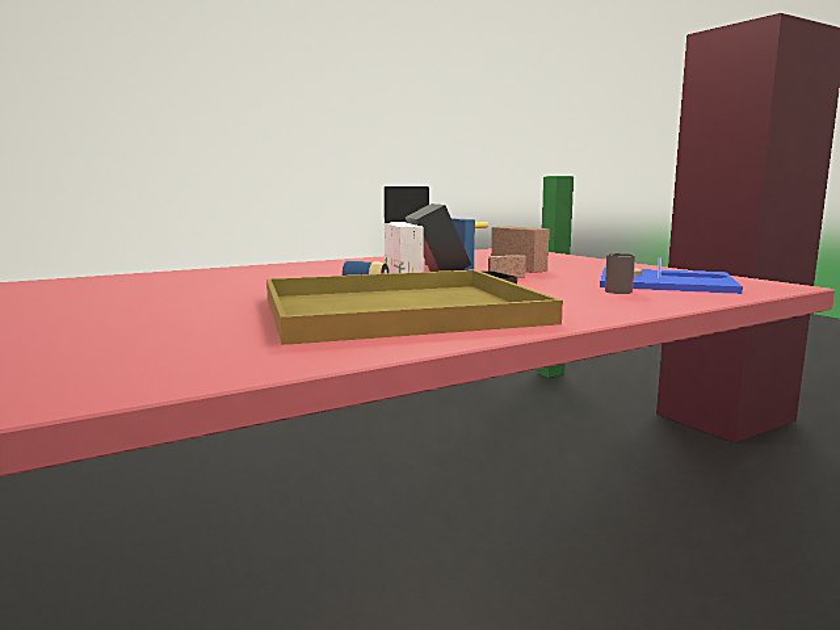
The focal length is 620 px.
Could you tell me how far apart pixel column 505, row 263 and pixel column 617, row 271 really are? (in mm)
About 190 millimeters.
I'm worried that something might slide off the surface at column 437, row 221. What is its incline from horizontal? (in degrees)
About 90°.
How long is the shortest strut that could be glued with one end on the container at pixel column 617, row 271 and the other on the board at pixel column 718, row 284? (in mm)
About 14 millimeters.
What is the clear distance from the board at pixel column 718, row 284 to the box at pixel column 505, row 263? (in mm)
About 114 millimeters.
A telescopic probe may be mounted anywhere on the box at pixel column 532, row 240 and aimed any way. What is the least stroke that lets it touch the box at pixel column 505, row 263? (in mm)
About 48 millimeters.
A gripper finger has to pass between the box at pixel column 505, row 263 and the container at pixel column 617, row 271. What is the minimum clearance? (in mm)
About 147 millimeters.
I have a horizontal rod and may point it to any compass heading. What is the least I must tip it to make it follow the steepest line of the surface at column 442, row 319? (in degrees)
About 90°.
